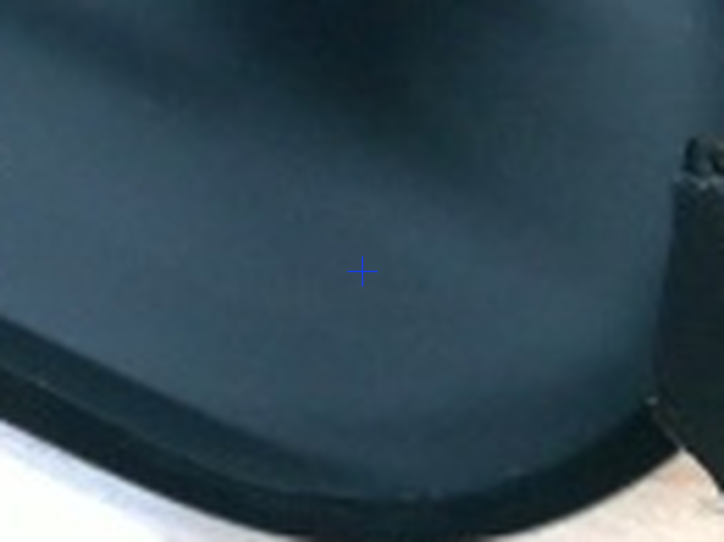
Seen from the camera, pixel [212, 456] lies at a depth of 22.1 centimeters.
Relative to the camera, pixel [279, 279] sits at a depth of 22.1 centimeters.
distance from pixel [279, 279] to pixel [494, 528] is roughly 5.7 centimeters
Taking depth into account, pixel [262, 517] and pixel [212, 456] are 1.4 centimeters apart.
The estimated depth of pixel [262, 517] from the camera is 21.7 centimeters.
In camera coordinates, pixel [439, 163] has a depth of 22.2 centimeters.
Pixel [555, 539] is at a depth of 22.6 centimeters.
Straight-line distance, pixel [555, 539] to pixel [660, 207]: 6.3 centimeters.
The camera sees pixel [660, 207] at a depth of 22.5 centimeters.
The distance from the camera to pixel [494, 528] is 21.7 centimeters.
